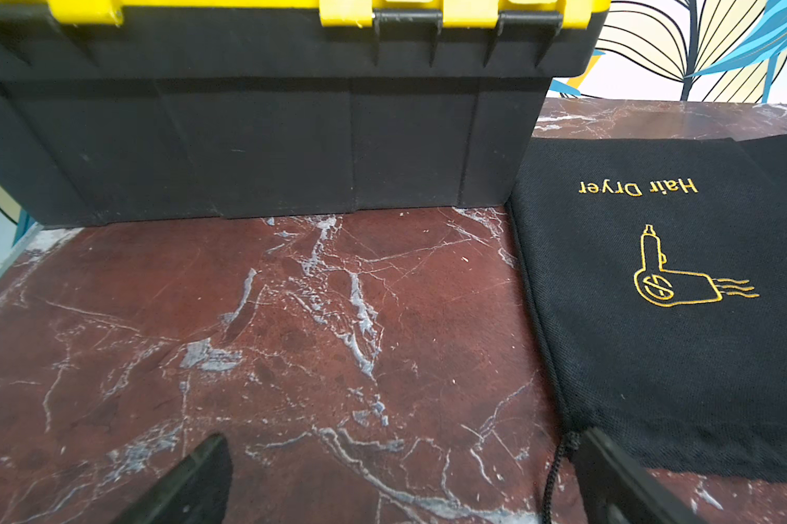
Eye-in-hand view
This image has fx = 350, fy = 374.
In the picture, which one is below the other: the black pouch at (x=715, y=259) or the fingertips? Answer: the fingertips
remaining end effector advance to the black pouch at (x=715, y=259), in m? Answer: approximately 0.148 m
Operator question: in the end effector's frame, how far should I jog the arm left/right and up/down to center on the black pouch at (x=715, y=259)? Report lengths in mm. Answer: 214 mm to the right / 28 mm down
